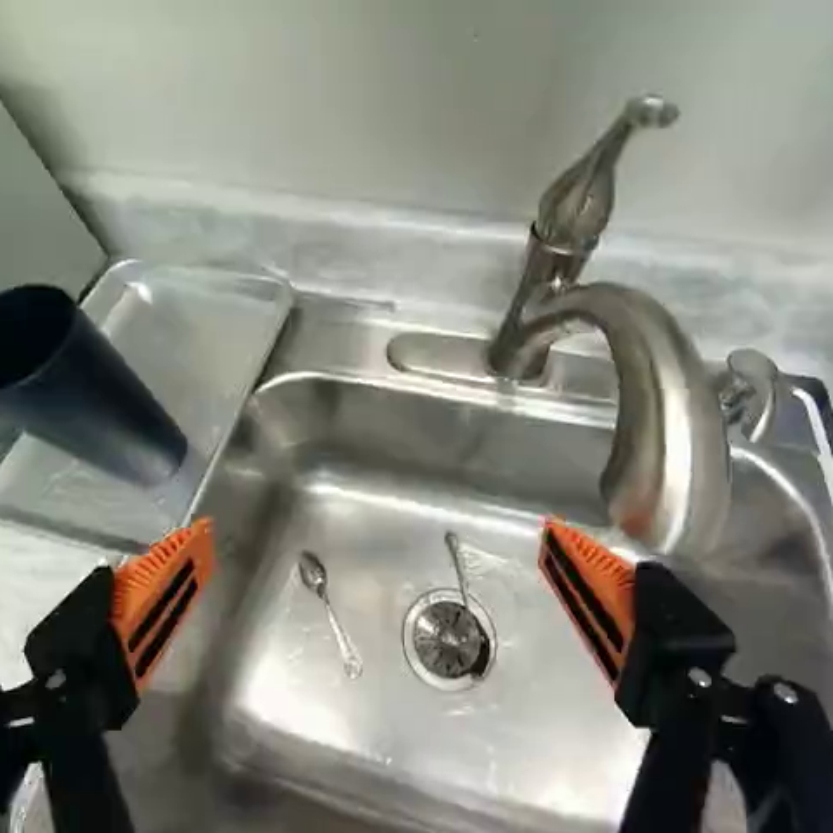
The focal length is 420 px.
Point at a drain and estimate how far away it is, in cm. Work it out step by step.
Pixel: (448, 637)
Endpoints: (403, 639), (493, 639)
Apparent size = 493 - 403 = 90 px
Actual size ≈ 10.9 cm
Distance from the camera = focal length * actual size / apparent size = 420 * 10.9 / 90 = 50.9 cm
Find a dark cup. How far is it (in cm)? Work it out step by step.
Pixel: (23, 356)
Endpoints: (42, 440), (97, 330)
Apparent size = sqrt((97 - 42)^2 + (440 - 330)^2) = 123 px
Actual size ≈ 8.4 cm
Distance from the camera = focal length * actual size / apparent size = 420 * 8.4 / 123 = 28.7 cm
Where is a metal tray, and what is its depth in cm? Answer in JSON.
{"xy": [196, 330], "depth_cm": 47.5}
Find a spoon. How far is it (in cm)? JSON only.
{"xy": [313, 571], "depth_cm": 54.1}
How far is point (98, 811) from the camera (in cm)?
7.8
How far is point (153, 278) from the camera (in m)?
0.51
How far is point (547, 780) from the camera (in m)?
0.43
